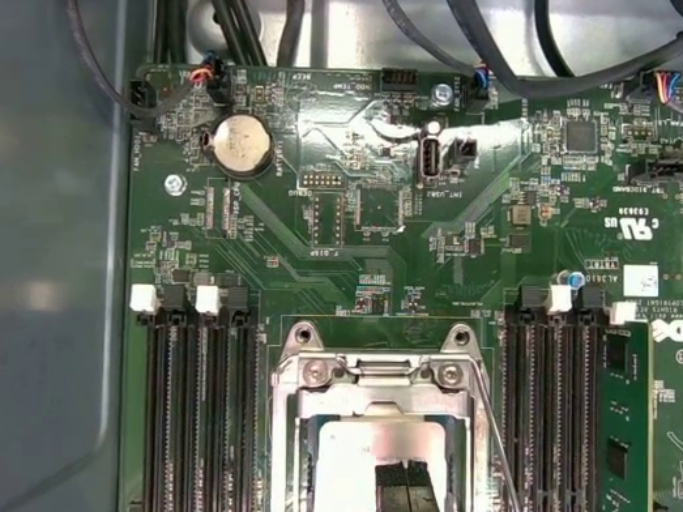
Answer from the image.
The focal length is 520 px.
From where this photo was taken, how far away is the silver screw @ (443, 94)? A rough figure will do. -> 187 mm, roughly.
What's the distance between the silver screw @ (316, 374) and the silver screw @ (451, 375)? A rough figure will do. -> I get 46 mm.
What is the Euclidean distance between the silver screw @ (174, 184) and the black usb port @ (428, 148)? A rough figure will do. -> Estimated: 89 mm.
